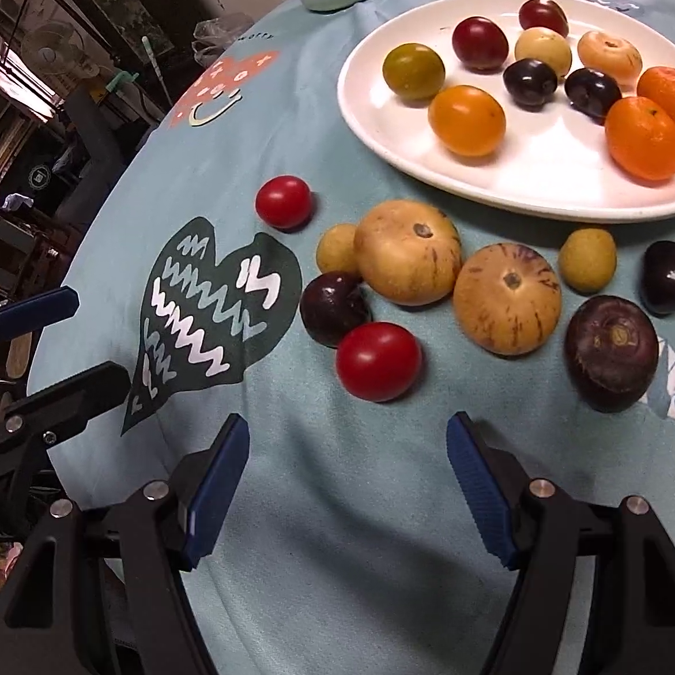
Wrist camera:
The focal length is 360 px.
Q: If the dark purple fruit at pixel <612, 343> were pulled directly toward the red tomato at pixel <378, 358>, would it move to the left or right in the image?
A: left
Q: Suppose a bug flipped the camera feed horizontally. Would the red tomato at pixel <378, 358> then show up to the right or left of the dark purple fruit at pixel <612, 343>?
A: right
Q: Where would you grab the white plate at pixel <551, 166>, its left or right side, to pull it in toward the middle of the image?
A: left
